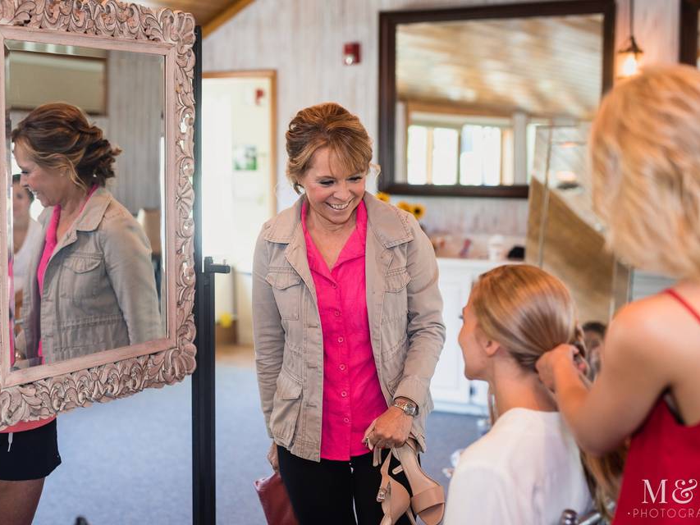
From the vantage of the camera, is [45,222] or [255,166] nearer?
[45,222]

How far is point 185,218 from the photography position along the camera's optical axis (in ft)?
6.02

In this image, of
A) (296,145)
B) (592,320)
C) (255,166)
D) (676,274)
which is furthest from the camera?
(255,166)

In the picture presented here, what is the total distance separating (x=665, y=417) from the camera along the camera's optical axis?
100 cm

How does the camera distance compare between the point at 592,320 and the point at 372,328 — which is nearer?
the point at 372,328

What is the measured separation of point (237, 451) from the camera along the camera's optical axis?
3829mm

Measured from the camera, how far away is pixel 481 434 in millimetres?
4097

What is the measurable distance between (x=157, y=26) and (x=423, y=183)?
3.25 m

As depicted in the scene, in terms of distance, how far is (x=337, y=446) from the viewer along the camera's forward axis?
1.78 metres

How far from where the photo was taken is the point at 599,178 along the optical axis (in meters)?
0.98

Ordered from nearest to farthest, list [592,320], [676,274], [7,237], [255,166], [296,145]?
[676,274], [7,237], [296,145], [592,320], [255,166]

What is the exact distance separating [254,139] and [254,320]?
4387 mm

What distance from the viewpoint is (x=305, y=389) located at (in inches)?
70.6

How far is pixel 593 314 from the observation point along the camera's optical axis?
427cm

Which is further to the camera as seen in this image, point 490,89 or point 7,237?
point 490,89

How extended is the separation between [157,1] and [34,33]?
374 cm

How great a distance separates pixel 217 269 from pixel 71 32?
0.62 meters

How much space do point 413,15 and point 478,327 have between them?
12.4 feet

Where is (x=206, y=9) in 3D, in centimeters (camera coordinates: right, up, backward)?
(-96, 170, -530)

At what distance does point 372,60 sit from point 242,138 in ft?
5.06

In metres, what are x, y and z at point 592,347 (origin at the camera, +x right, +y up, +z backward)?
(1.12, -0.39, -3.68)

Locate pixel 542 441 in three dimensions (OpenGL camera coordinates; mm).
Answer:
(298, -278, -1232)

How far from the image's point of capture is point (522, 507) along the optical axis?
1.19 meters
